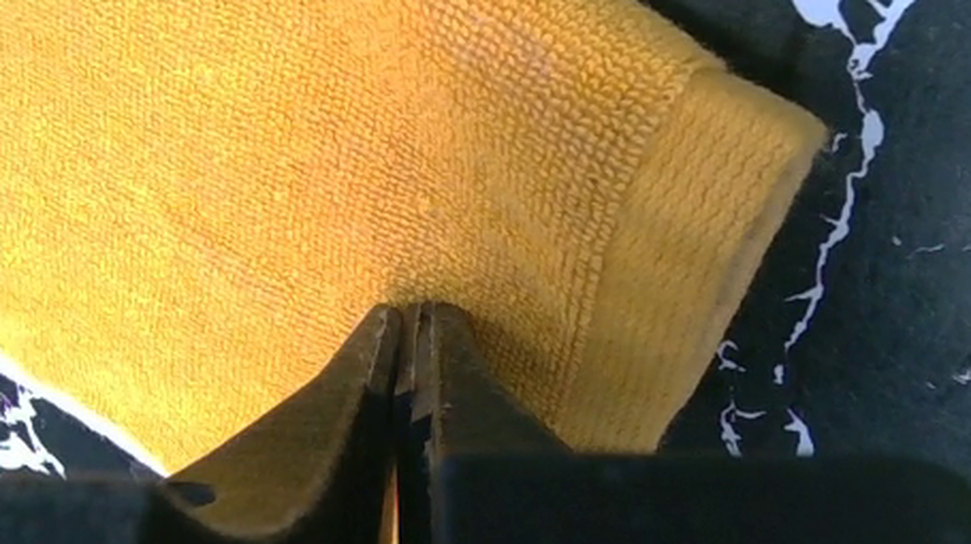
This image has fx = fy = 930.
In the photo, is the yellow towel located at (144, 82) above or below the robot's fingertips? Above
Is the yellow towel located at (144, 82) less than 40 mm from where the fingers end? No
